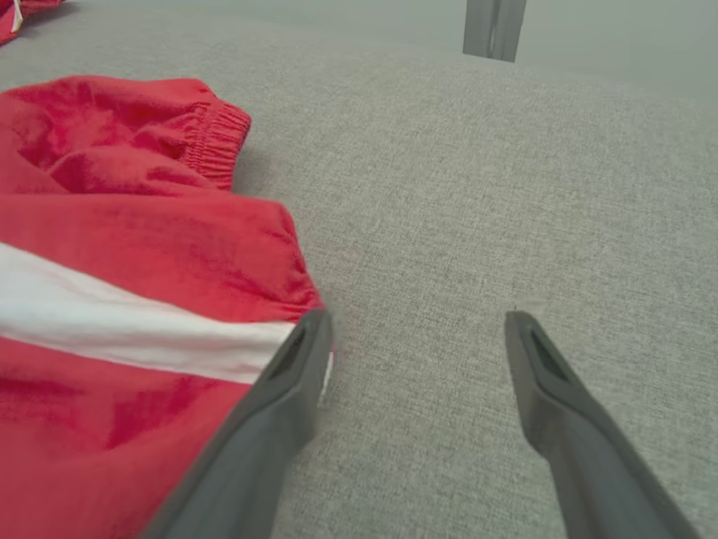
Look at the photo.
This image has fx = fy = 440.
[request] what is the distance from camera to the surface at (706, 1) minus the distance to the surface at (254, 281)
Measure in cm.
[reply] 32.8cm
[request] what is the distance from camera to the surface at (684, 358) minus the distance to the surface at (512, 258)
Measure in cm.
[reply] -3.5cm
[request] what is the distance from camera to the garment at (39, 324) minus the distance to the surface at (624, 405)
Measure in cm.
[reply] -2.0cm
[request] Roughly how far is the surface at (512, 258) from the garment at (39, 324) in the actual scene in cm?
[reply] 16.1cm
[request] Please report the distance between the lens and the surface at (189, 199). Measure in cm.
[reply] 14.0cm
